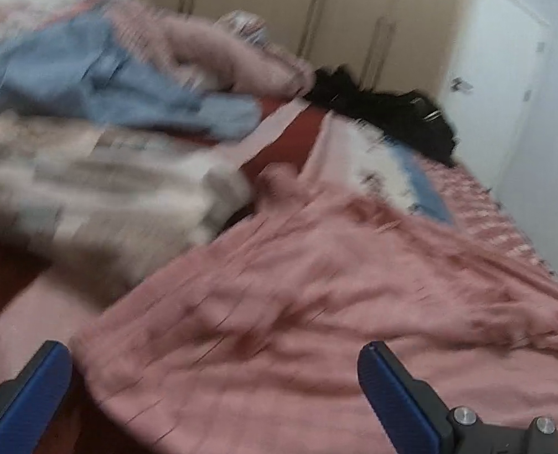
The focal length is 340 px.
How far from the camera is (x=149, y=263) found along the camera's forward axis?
0.18 meters

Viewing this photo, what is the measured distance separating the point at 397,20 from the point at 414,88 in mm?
444

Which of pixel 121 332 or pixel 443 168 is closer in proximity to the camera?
pixel 121 332

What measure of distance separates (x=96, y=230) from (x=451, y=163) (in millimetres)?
1153

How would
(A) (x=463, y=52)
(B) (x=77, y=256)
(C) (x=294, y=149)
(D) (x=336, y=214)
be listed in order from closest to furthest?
(B) (x=77, y=256), (D) (x=336, y=214), (C) (x=294, y=149), (A) (x=463, y=52)

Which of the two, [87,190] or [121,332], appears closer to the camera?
[121,332]

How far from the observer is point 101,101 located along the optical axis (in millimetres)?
397

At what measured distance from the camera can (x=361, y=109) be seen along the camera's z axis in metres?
1.14

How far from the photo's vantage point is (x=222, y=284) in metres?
0.19

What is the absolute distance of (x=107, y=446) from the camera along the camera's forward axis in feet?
0.42

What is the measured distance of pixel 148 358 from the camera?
0.501 ft

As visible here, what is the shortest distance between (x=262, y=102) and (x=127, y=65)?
525 mm

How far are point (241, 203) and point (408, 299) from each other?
173 millimetres

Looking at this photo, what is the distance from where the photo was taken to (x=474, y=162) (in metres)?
2.60

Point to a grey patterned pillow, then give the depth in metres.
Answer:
[85, 193], 0.205 metres

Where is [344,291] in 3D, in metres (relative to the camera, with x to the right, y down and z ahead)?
(0.050, 0.048, 0.252)

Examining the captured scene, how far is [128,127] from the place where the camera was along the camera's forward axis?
1.295ft

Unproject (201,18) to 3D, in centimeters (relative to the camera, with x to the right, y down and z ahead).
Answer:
(-44.2, -137.6, 188.4)
